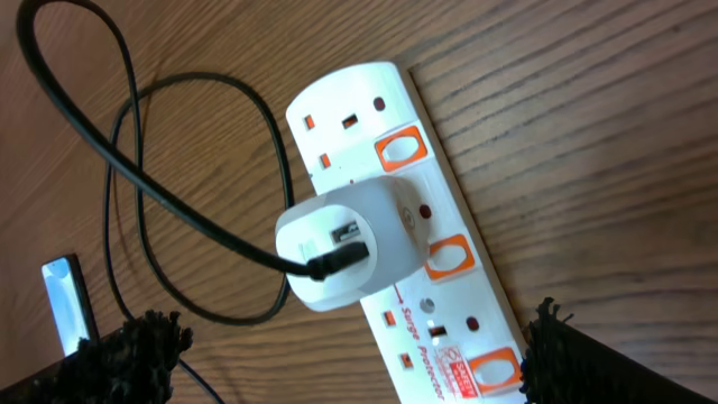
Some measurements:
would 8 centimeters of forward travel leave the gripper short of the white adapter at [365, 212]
no

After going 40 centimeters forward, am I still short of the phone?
no

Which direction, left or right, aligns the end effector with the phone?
left

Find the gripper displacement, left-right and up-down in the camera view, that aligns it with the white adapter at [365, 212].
right 0.4 centimeters, up 0.7 centimeters

